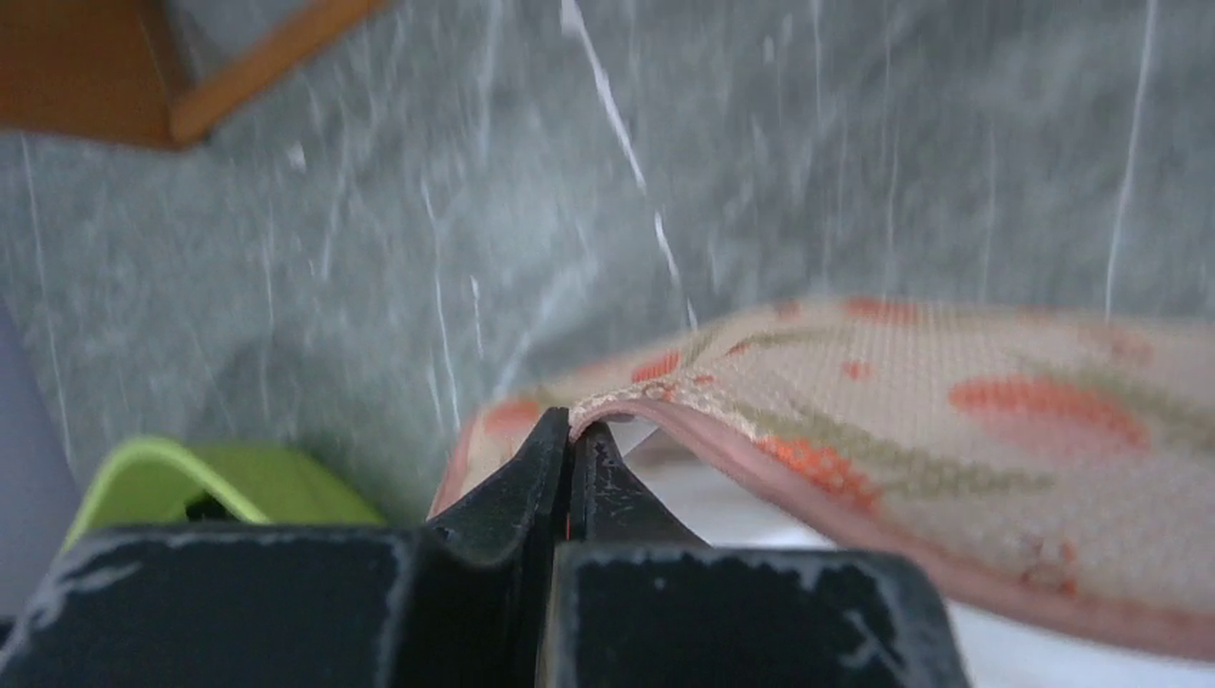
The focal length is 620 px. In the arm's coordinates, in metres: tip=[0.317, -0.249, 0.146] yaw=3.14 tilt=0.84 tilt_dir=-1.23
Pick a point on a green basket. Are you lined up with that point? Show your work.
Green basket: at (267, 483)
Spot straight below the gripper: (700, 356)
Offset right in the image ≈ -0.210 m
Offset up in the image ≈ -0.070 m
Image right, in the arm's axes = (cos(yaw), sin(yaw)) = (cos(3.14), sin(3.14)) = (-1.000, 0.002)
Image up, in the arm's axes = (-sin(yaw), cos(yaw)) = (-0.002, -1.000)
Move = offset right · image right + offset up · image up = -0.210 · (-1.000, 0.002) + (-0.070) · (-0.002, -1.000) = (0.210, 0.070) m
Target = tip + move = (0.317, -0.249) + (0.210, 0.070) = (0.527, -0.179) m
Length of the move = √(0.210² + 0.070²) = 0.221 m
Lined up (within 0.02 m)? 0.221 ≥ 0.02, so no
